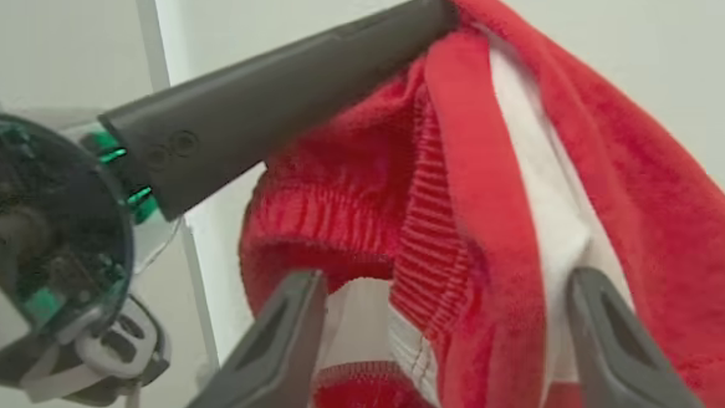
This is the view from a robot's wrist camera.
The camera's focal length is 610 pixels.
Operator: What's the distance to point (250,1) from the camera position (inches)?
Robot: 36.2
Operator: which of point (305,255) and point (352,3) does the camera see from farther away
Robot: point (352,3)
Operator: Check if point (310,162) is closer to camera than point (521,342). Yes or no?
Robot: no
